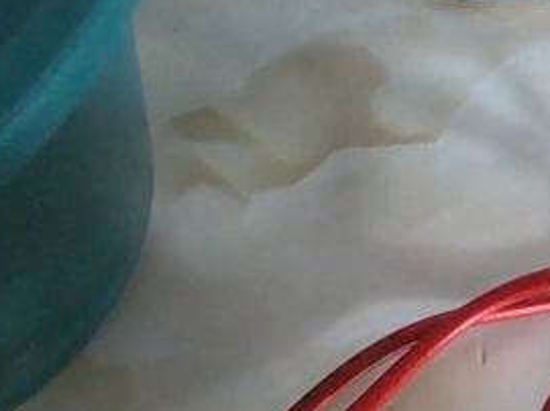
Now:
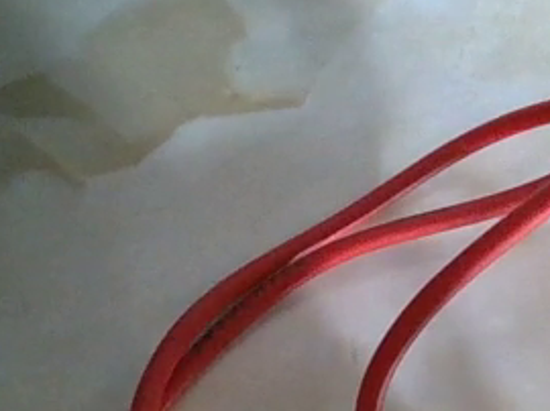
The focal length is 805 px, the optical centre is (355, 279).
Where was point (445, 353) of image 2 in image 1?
out of view
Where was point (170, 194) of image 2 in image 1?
[321, 210]
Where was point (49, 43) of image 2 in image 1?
[220, 82]
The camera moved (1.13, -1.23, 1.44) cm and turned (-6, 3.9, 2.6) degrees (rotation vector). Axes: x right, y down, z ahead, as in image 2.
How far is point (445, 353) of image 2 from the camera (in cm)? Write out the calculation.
In image 1: out of view, so can't triangulate
Estimated depth ~ 11.2 cm
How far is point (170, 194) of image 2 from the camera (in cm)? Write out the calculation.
In image 1: (321, 210)
Lens distortion: small
With the camera's turn undone = (321, 210) rotated by (6, -3.9, -2.6) degrees = (260, 126)
Disparity in x = 260 - 170 = 90 px
Pixels from centre = 260 - 355 = -95 px
Depth = (focal length * move right - pixels from centre * move ahead) / disparity = (805 * 1.13 - (-95) * 1.44) / 90 = (909.65 - (-136.8)) / 90 = 1046.45 / 90 = 11.6 cm
